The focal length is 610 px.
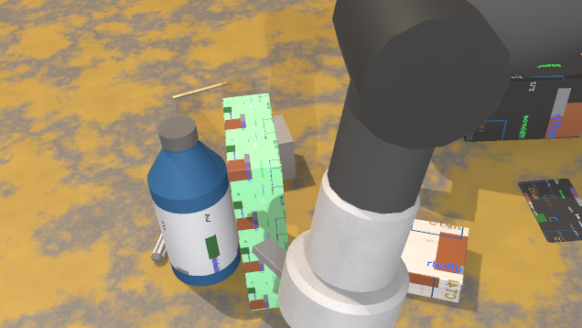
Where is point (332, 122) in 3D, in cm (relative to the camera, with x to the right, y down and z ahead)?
(5.0, -5.0, 73.7)

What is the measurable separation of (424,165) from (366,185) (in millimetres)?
27

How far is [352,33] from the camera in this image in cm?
23.7

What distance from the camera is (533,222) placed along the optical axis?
592 mm

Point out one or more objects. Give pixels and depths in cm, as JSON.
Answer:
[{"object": "box", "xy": [255, 190], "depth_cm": 44.1}, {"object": "bottle", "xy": [193, 205], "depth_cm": 49.0}, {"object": "card", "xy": [559, 211], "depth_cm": 60.1}]

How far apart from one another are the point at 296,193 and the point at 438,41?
439 mm

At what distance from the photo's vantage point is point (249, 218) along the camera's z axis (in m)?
0.458

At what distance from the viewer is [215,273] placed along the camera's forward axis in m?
0.547

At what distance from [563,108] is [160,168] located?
443mm

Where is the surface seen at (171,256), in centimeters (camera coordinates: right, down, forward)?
(-10.7, 8.2, 54.3)

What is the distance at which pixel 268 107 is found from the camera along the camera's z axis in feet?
1.584

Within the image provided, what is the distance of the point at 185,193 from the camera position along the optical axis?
1.589ft

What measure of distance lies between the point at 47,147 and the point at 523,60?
62.4 centimetres

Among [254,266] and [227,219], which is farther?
[227,219]

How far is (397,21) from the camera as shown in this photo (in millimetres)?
215

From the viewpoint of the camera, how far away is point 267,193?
444 mm
